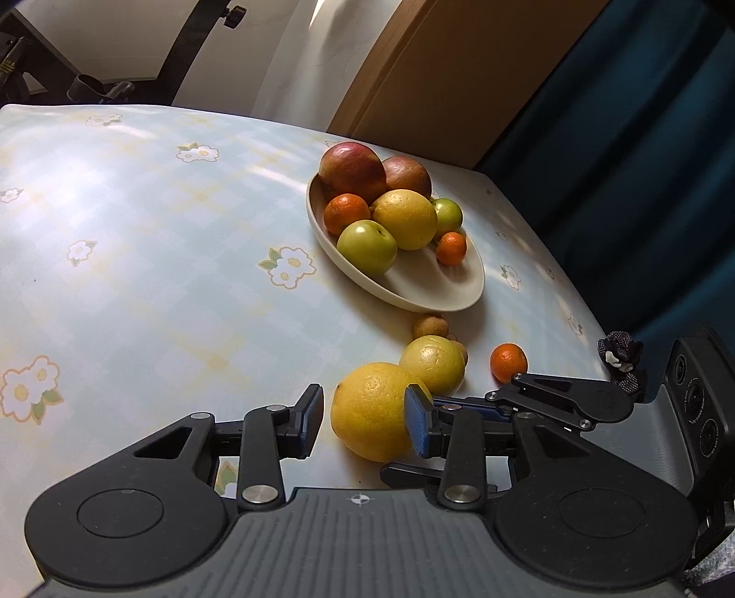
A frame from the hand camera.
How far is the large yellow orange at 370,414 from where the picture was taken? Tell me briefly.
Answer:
The distance between the lens and the large yellow orange at 370,414 is 6.5 inches.
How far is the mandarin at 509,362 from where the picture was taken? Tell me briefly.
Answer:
The distance between the lens and the mandarin at 509,362 is 11.1 inches.
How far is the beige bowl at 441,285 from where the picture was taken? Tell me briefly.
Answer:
The distance between the lens and the beige bowl at 441,285 is 13.0 inches.
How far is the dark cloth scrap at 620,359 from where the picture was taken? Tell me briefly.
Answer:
The distance between the lens and the dark cloth scrap at 620,359 is 16.1 inches.
